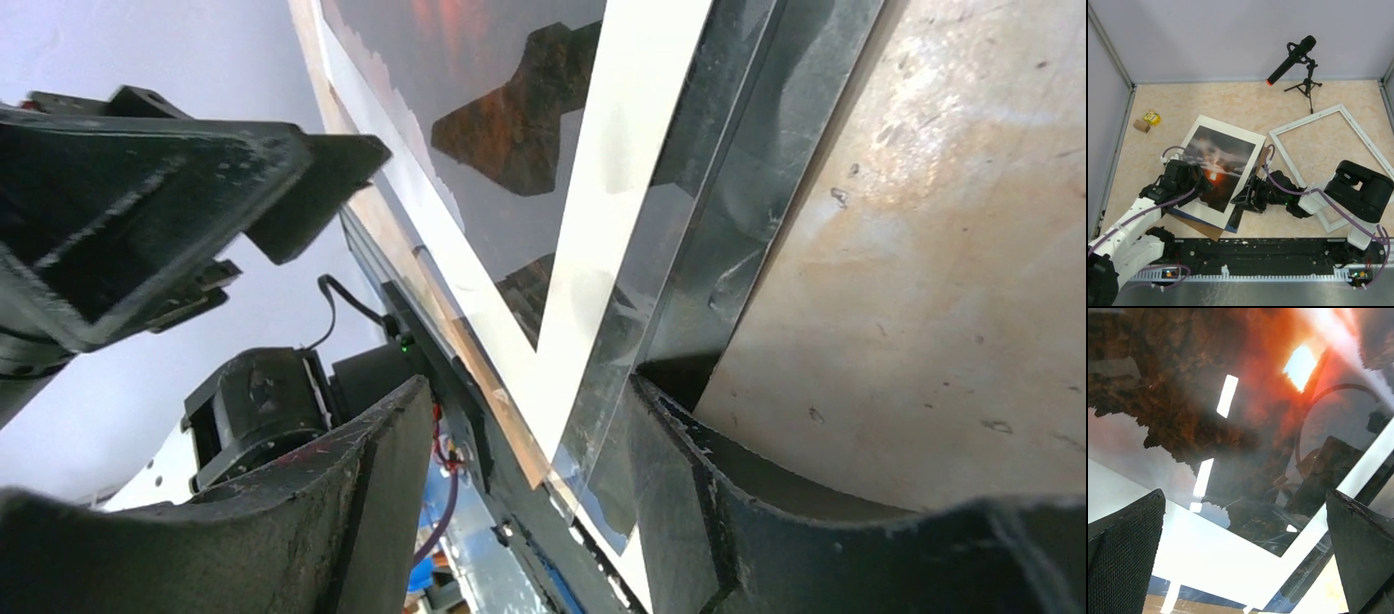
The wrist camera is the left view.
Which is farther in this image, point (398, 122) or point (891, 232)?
point (398, 122)

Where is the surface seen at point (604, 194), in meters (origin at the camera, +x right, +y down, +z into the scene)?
(0.014, -0.026, 0.127)

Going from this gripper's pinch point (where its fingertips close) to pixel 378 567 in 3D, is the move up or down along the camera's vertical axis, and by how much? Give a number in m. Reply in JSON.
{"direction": "down", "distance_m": 0.024}

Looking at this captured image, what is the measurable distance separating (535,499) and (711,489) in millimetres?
213

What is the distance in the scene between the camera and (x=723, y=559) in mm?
72

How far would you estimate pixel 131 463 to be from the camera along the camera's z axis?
0.637 meters

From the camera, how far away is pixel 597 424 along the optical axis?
0.176 metres

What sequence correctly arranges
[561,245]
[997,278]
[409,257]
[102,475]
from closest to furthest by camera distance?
[997,278] → [561,245] → [409,257] → [102,475]

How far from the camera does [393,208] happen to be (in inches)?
13.56

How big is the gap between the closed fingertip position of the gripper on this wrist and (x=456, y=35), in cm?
11.0

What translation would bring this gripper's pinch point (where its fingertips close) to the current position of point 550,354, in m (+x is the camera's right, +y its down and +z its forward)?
(0.006, -0.005, 0.042)

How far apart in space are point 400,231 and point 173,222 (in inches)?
7.58

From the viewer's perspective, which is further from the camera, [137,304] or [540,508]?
[540,508]

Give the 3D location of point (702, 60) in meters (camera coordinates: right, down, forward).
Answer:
(0.025, -0.040, 0.087)

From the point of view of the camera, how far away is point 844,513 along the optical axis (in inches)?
2.52

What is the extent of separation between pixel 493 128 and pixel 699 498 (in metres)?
0.127

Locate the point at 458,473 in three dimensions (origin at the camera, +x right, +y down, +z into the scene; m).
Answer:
(-0.073, 0.139, 0.472)

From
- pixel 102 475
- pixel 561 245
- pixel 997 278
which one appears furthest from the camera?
pixel 102 475

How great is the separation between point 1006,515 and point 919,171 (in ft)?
0.157

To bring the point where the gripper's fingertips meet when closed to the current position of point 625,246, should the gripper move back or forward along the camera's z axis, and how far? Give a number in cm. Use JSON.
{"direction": "back", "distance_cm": 2.2}

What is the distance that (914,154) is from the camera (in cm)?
6.7

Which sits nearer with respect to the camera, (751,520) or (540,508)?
(751,520)

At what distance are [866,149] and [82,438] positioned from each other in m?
0.774

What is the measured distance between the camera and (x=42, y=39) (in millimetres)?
447

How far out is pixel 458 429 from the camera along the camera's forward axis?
372mm

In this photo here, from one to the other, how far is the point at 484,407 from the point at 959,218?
277 mm

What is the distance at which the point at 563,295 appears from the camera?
166 mm
